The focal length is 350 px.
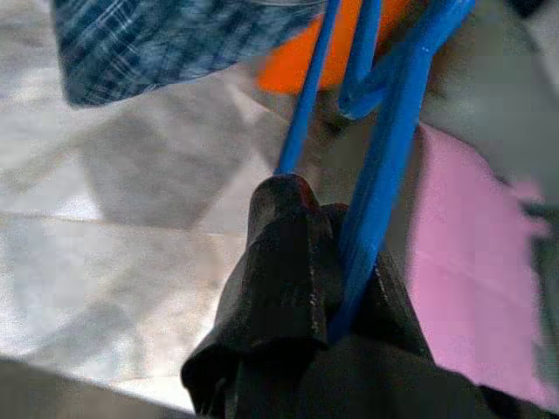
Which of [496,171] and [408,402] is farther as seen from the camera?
[496,171]

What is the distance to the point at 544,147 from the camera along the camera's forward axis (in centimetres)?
77.0

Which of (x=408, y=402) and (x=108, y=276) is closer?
(x=408, y=402)

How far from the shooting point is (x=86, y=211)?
2.496ft

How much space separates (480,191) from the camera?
2.800 ft

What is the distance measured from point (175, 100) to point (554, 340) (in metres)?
1.072

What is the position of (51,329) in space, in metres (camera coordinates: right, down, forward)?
(-0.420, 0.232, 0.650)

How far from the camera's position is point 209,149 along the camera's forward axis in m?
0.870

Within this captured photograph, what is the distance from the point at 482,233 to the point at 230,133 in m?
0.662

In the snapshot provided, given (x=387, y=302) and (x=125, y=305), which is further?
(x=125, y=305)

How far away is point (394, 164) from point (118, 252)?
0.760m

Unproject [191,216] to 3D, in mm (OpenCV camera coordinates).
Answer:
(-195, 29, 792)

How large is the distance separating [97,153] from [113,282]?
32.4 cm

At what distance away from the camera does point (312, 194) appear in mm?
77

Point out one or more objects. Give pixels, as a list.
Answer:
- blue hanger [383, 156]

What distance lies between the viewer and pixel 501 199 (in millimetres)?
861

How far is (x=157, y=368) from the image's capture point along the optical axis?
655mm

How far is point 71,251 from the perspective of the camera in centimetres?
71.3
